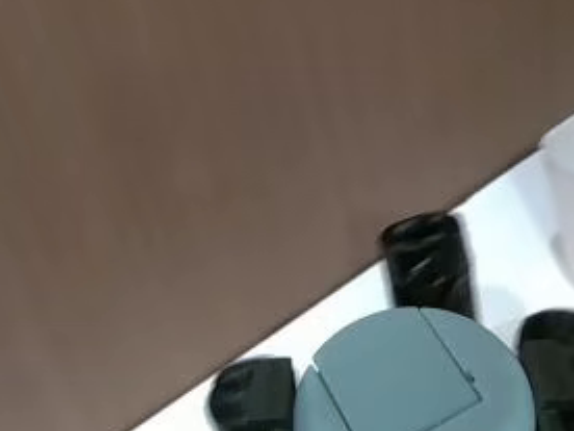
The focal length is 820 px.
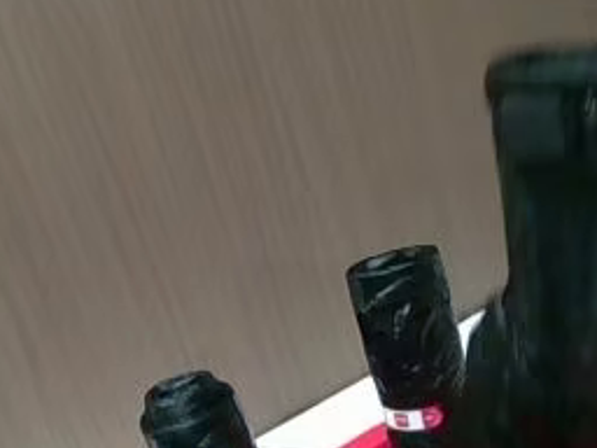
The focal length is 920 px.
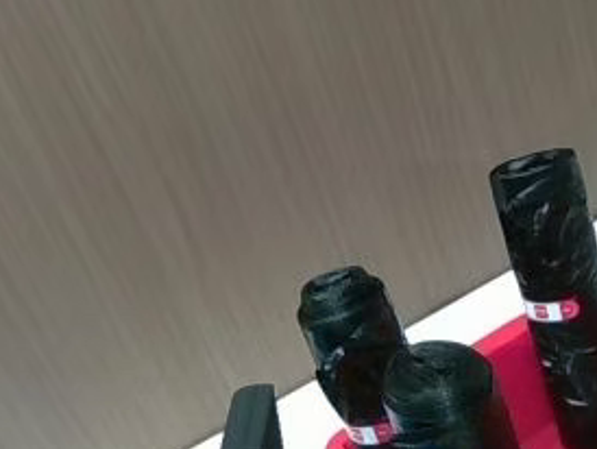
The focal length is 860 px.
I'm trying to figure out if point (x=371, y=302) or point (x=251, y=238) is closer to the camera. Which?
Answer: Point (x=371, y=302), by the look of it.
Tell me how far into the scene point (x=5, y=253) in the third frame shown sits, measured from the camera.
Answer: Maybe 0.535m.
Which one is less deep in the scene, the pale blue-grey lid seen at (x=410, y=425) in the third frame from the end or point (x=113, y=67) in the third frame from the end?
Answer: Closer: the pale blue-grey lid seen at (x=410, y=425) in the third frame from the end
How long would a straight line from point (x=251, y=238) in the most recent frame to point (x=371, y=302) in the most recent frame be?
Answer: Somewhere around 0.206m.
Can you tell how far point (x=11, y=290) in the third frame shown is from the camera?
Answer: Roughly 0.542m from the viewpoint.
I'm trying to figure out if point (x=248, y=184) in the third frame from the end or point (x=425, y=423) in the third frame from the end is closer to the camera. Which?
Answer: Point (x=425, y=423) in the third frame from the end.
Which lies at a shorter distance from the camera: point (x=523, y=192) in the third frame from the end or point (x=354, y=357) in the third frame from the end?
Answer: Looks like point (x=354, y=357) in the third frame from the end.
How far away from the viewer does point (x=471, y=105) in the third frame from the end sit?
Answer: The camera is 0.694m from point (x=471, y=105) in the third frame from the end.
